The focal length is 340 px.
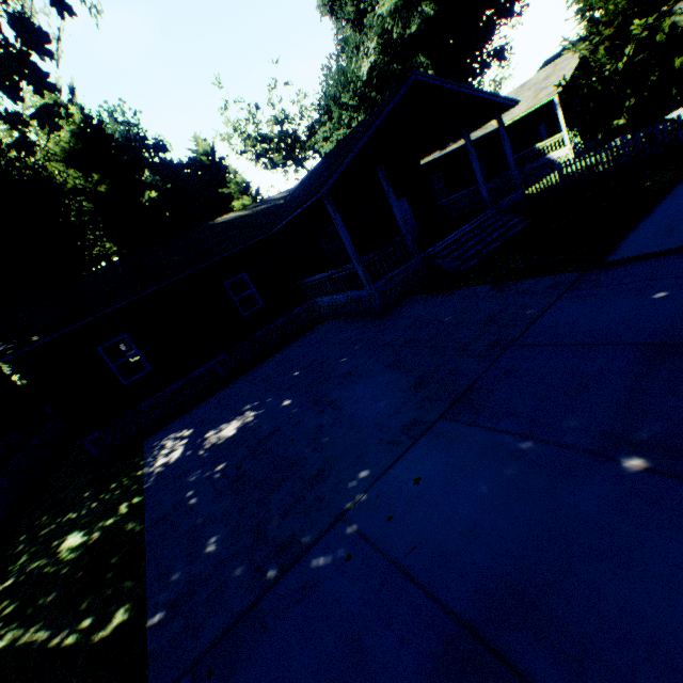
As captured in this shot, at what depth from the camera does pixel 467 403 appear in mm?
5355

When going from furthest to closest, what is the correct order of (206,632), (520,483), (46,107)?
(46,107) → (206,632) → (520,483)

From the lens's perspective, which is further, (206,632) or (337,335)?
(337,335)

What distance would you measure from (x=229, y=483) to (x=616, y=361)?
6.68 m

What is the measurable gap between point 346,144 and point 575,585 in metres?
13.7

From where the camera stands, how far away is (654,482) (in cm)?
304

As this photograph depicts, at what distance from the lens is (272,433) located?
7727 mm

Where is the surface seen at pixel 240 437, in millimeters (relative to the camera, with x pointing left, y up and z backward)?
(2485, -2353, -8414)

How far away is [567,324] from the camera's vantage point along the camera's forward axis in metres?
5.99

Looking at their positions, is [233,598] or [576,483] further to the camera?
[233,598]

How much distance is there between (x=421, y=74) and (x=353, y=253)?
6780 millimetres

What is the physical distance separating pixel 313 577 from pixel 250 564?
114 centimetres

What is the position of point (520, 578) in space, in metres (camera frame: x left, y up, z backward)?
(-1.50, -1.99, -2.86)

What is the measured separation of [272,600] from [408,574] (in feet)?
5.44

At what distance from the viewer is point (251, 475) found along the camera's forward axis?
257 inches

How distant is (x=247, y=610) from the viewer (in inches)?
153

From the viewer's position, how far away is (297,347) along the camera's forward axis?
1375 cm

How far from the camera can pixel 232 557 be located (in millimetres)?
4793

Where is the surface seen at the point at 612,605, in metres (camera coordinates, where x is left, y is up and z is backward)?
(-1.95, -1.90, -2.46)

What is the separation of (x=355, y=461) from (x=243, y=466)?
2.80 metres

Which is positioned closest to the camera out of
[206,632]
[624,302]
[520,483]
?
[520,483]

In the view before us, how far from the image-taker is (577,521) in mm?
3043

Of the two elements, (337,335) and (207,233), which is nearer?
(337,335)
